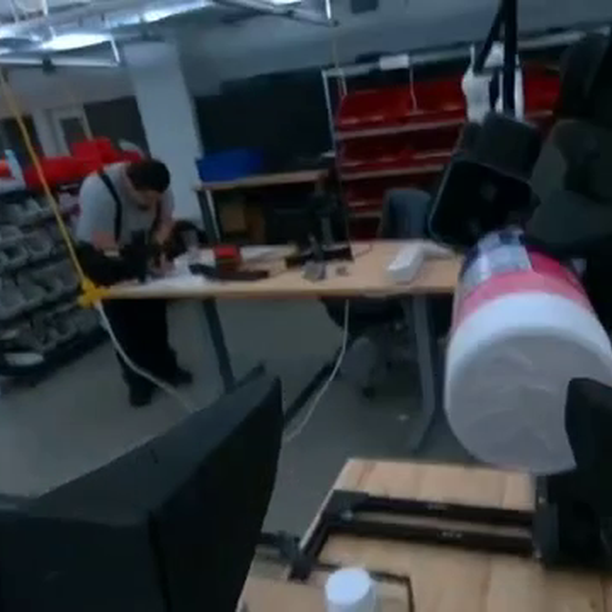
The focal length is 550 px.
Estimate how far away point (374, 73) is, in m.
4.981
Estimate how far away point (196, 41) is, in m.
5.103
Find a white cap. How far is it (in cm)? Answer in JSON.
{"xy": [351, 587], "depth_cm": 45.5}
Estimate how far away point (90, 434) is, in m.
3.052
